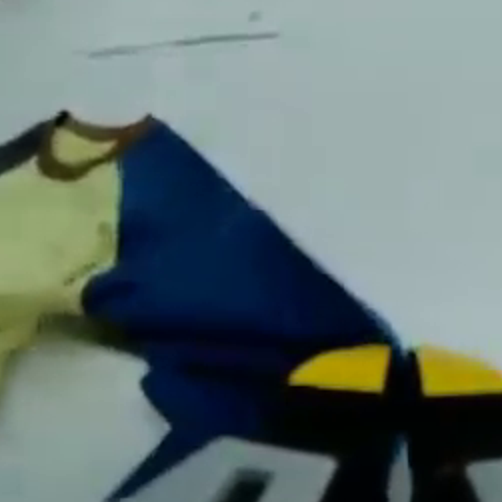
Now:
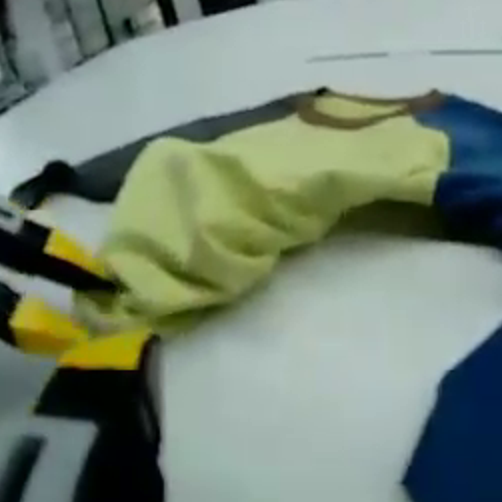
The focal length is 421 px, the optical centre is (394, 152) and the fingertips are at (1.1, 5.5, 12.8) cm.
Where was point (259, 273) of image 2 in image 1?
out of view
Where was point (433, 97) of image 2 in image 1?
[142, 126]
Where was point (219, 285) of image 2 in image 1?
out of view
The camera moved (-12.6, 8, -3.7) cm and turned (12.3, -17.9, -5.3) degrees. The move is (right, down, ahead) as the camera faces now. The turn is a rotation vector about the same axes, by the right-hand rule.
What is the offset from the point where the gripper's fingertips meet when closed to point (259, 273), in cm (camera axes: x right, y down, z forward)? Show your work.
Match in image 1: out of view, so can't triangulate
Depth by eye ≈ 19.4 cm
Right of the camera ≈ -6.7 cm
Down from the camera ≈ 5.9 cm
From the fingertips = (right, down, depth) - fingertips = (-6.7, 5.9, 19.4) - (1.1, 5.5, 12.8) = (-7.8, 0.4, 6.6) cm
Between the fingers? no
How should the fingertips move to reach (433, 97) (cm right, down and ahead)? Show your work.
Match in image 1: (142, 126)
Lens distortion: too large to triangulate
Depth by eye ≈ 35.8 cm
Right of the camera = (x - centre x) · depth / focal length = (433 - 394) · 35.8 / 421 = 3.3 cm
Down from the camera = (y - centre y) · depth / focal length = (97 - 152) · 35.8 / 421 = -4.7 cm
From the fingertips = (right, down, depth) - fingertips = (3.3, -4.7, 35.8) - (1.1, 5.5, 12.8) = (2.2, -10.2, 23.0) cm
Between the fingers? no
